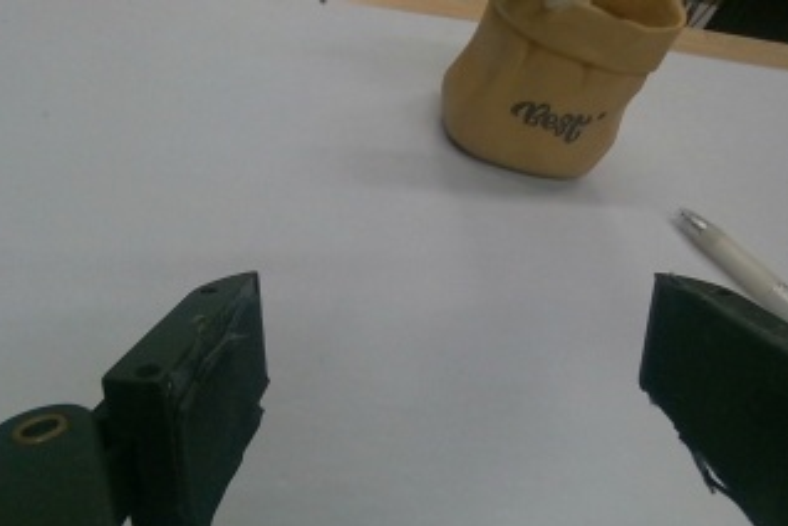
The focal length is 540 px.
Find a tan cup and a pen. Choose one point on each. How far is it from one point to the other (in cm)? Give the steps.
Tan cup: at (543, 80), depth ~ 21.8 cm
Pen: at (761, 284), depth ~ 24.0 cm
Gap across the image ~ 13.3 cm
Depth gap = 24.0 - 21.8 = 2.2 cm
Distance = sqrt(gap across the image**2 + depth gap**2) = sqrt(13.3**2 + 2.2**2) = 13.5 cm
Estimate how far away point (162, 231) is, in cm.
18.6
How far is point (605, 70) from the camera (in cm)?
21.3
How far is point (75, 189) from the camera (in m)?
0.187
